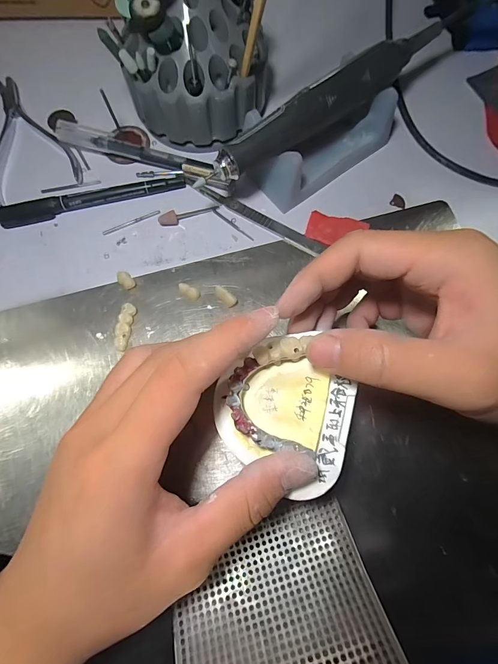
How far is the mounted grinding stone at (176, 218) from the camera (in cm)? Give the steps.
Edge pixels: (159, 215), (219, 208)
Physical size ≈ 4.4 cm
Size in the image = √((219 − 159)² + (215 − 208)²) = 60 px
Focal length ≈ 340 px
Distance = focal length × physical size / size in the image = 340 × 4.4 / 60 = 24.9 cm
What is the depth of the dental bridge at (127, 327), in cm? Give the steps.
Edge pixels: (130, 303), (118, 350)
Physical size ≈ 3.2 cm
Size in the image = √((130 − 118)² + (350 − 303)²) = 49 px
Distance = focal length × physical size / size in the image = 340 × 3.2 / 49 = 22.2 cm
